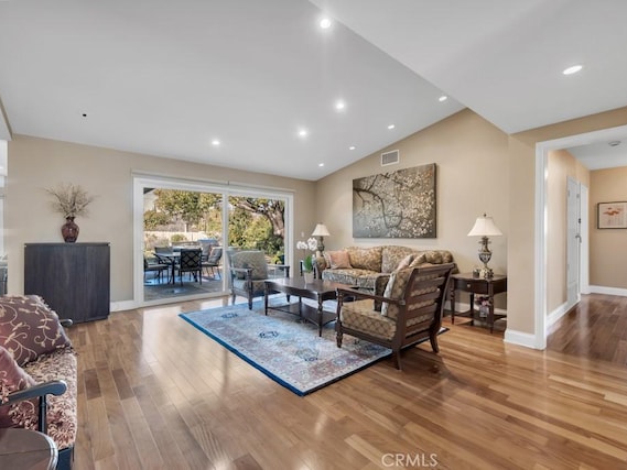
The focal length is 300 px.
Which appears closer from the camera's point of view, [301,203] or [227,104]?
[227,104]

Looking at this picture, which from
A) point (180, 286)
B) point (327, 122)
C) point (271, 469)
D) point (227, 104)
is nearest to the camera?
point (271, 469)

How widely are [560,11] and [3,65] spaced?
15.5ft

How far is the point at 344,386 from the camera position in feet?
8.11

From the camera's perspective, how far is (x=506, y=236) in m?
4.36

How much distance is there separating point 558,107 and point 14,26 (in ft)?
16.2

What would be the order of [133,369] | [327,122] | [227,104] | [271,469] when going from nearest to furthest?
1. [271,469]
2. [133,369]
3. [227,104]
4. [327,122]

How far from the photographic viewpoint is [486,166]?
4561 millimetres

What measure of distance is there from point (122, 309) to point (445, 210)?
5.69 metres

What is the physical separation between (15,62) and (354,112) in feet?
12.6

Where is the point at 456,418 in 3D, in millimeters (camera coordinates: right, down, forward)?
(992, 1272, 2036)

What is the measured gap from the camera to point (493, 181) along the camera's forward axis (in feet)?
14.7

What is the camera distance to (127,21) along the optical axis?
2575 mm

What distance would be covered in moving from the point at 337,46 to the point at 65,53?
2.64 meters

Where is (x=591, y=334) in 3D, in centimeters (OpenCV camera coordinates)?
(351, 125, 370)

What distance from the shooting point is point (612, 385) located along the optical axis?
2456 mm

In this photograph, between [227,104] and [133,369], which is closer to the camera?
[133,369]

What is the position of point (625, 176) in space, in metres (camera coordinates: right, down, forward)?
(6.14, -1.15, 5.74)

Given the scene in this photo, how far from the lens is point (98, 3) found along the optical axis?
7.84ft

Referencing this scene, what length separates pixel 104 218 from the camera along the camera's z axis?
481 cm

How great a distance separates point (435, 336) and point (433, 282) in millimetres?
659

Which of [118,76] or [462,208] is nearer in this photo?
[118,76]

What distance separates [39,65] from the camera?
118 inches
